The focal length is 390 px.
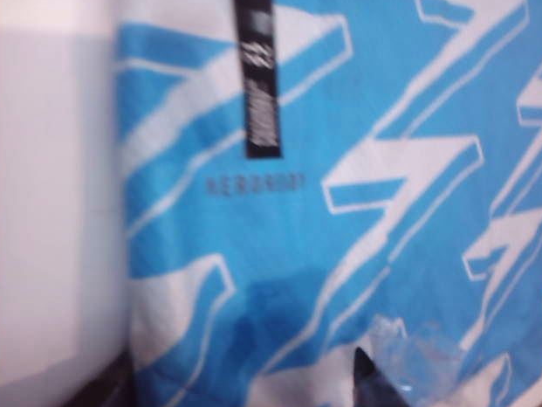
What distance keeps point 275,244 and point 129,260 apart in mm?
38

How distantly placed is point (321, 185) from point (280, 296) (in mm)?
34

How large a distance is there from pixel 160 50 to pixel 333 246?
7.2 cm

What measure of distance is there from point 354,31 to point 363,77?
0.013 metres

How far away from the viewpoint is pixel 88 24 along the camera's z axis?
83 millimetres

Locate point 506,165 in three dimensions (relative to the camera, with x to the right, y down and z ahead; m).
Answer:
(0.104, -0.017, 0.174)

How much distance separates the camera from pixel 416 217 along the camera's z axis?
0.472 feet

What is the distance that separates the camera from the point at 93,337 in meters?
0.090

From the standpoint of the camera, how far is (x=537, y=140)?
7.35 inches

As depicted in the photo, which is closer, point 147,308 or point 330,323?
point 147,308

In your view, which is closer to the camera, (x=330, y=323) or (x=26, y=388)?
(x=26, y=388)

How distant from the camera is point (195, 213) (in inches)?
3.74

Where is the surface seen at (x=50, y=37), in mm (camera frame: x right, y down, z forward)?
(-44, -33, 80)

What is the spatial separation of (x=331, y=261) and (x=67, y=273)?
0.071 meters

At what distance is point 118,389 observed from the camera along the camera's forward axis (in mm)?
86

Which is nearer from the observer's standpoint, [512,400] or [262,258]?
[262,258]

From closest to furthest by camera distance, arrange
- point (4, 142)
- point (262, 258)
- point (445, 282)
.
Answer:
point (4, 142) → point (262, 258) → point (445, 282)

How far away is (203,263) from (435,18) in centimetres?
11.5

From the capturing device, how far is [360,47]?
0.120 m

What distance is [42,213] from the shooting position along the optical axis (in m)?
0.083

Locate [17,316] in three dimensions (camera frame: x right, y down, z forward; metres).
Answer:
(-0.052, 0.023, 0.082)

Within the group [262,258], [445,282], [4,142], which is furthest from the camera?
[445,282]

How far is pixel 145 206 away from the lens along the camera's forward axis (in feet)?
0.292
